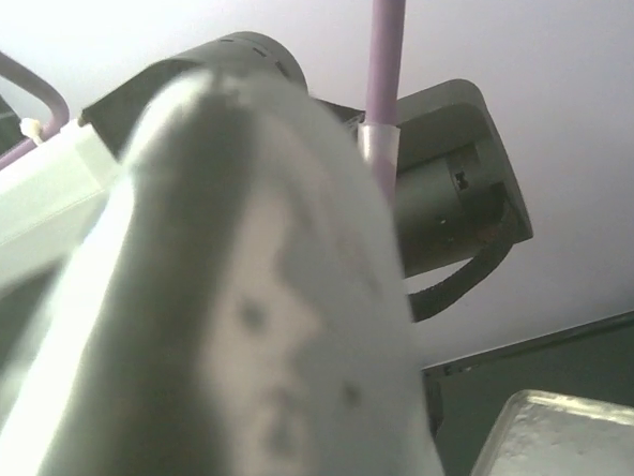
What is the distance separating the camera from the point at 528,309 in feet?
2.000

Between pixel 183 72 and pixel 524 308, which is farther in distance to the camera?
pixel 524 308

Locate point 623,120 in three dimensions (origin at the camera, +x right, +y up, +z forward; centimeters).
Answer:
(33.0, 12.6, 48.1)

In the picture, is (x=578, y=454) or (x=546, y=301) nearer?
(x=578, y=454)

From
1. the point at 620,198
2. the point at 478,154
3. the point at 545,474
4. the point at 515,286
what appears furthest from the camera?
the point at 515,286

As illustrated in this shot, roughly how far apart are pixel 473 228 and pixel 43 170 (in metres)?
0.186

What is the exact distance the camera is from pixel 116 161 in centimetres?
19.6

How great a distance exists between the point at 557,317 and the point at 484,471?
0.841 ft

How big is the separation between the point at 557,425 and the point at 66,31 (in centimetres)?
68.6

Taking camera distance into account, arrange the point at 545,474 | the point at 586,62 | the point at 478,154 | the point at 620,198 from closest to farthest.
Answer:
the point at 478,154, the point at 545,474, the point at 586,62, the point at 620,198

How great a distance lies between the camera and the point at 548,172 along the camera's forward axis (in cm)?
52.0

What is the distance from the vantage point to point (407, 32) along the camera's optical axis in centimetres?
47.7

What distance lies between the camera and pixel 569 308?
23.58 inches

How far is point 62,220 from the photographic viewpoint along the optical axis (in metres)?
0.224

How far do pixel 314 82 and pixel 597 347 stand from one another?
440 mm

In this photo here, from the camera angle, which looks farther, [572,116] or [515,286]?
[515,286]

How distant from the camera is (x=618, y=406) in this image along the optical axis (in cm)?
43.7

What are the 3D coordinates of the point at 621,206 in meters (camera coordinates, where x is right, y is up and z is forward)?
(0.358, 0.037, 0.525)

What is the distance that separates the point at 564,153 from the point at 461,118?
1.385ft

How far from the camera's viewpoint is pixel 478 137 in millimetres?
160

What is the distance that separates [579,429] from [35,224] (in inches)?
19.14

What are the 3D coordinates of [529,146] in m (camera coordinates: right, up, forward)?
(0.239, 0.103, 0.510)

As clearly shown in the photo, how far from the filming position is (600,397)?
18.04 inches
